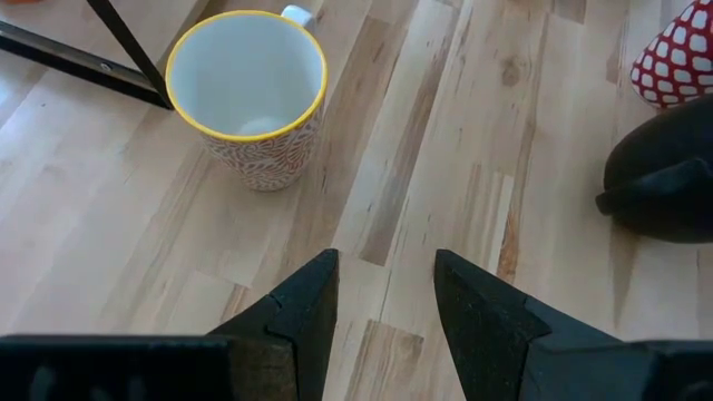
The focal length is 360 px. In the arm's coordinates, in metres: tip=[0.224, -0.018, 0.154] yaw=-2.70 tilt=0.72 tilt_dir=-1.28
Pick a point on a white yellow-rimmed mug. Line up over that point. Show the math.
White yellow-rimmed mug: at (246, 70)
Where the gripper would land: (344, 309)
Gap right in the image: about -0.075 m
Gap up in the image: about 0.148 m
Image right, in the arm's axes = (cos(yaw), sin(yaw)) = (cos(-2.70), sin(-2.70)) = (-0.904, -0.427)
Image up, in the arm's axes = (-sin(yaw), cos(yaw)) = (0.427, -0.904)
Move = gap right * image right + gap up * image up = -0.075 * (-0.904, -0.427) + 0.148 * (0.427, -0.904) = (0.131, -0.102) m
Target = tip + move = (0.224, -0.018) + (0.131, -0.102) = (0.355, -0.120) m
Length of the move = sqrt(0.131^2 + (-0.102)^2) = 0.166 m
Already lined up (within 0.02 m)? 0.166 >= 0.02, so no
